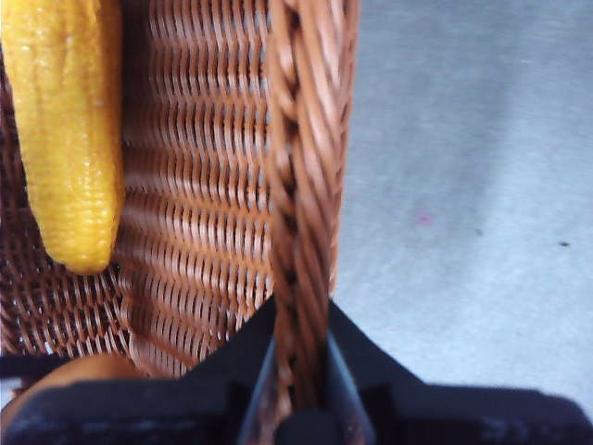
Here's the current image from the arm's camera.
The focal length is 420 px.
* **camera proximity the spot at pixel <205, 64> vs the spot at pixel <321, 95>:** the spot at pixel <321, 95>
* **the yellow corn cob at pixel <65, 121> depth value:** 0.187 m
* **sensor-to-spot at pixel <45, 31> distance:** 0.173 m
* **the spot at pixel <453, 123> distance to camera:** 0.285 m
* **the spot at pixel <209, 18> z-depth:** 0.175 m
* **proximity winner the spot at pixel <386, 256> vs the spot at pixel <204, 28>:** the spot at pixel <204, 28>
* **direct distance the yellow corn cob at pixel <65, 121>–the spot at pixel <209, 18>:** 0.079 m
